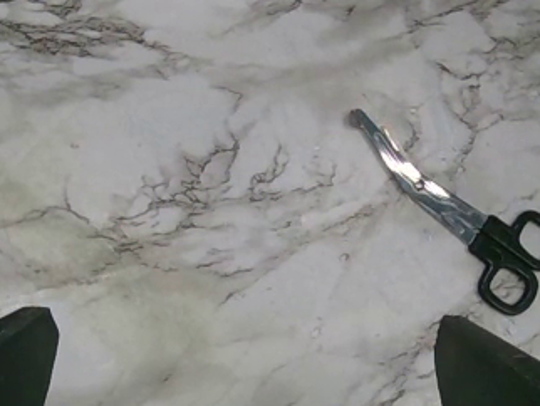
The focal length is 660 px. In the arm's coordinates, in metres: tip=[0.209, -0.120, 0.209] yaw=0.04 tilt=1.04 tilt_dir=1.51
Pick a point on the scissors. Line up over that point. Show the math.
Scissors: pixel (493, 242)
Spot straight below the gripper: (194, 346)
Gap right in the picture ≈ 0.168 m
Gap up in the picture ≈ 0.058 m
Picture right, in the arm's axes = (cos(yaw), sin(yaw)) = (cos(0.04), sin(0.04)) = (0.999, 0.040)
Picture up, in the arm's axes = (-sin(yaw), cos(yaw)) = (-0.040, 0.999)
Move = gap right × picture right + gap up × picture up = 0.168 × (0.999, 0.040) + 0.058 × (-0.040, 0.999) = (0.166, 0.065) m
Goal = tip + move = (0.209, -0.120) + (0.166, 0.065) = (0.375, -0.055) m
Distance to move = √(0.166² + 0.065²) = 0.178 m
Lined up already (within 0.02 m)? 0.178 ≥ 0.02, so no
